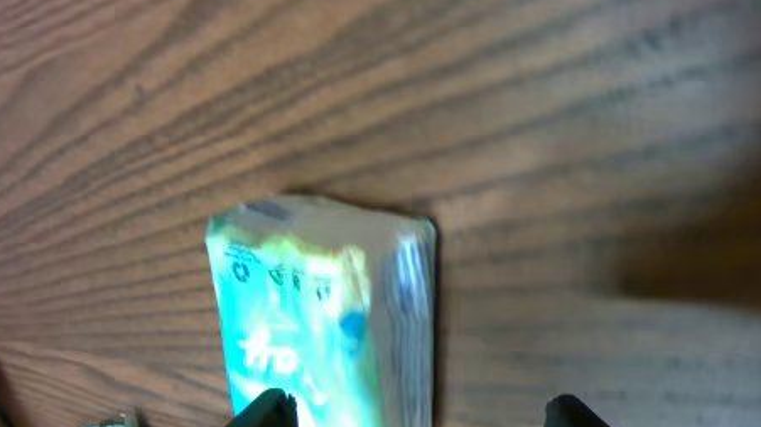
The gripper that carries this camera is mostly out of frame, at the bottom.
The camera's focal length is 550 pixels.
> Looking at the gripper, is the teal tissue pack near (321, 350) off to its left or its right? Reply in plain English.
To bring the tool in line with the teal tissue pack near (321, 350), nudge it left.
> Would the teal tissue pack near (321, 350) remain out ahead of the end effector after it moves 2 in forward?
No.
